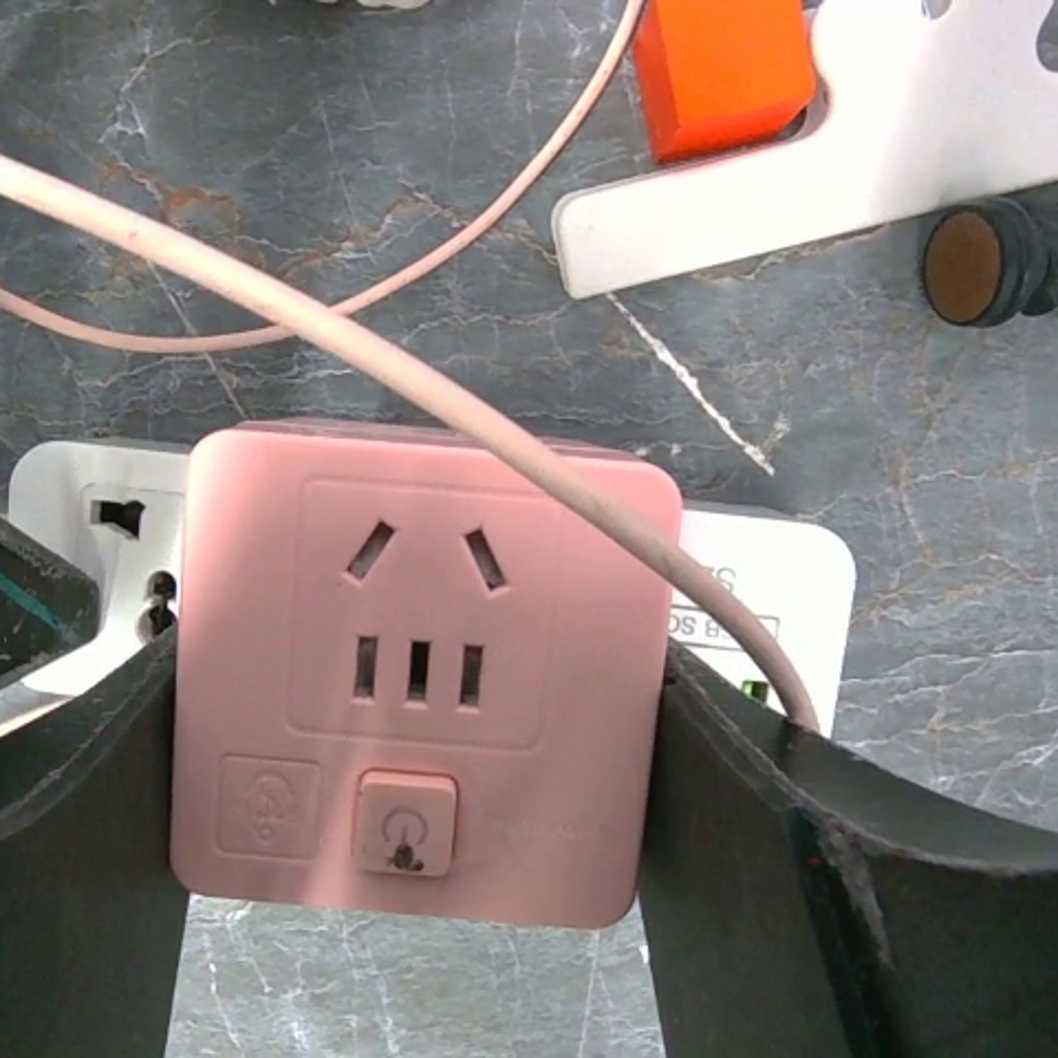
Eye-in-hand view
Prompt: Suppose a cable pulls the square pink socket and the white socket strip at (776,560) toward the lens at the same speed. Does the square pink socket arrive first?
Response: Yes

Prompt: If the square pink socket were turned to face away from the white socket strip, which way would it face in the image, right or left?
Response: Left

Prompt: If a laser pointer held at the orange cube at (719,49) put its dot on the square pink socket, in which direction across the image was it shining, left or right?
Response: Left

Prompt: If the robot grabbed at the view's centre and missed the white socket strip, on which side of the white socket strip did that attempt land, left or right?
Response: Left

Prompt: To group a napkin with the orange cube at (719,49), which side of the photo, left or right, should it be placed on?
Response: Right

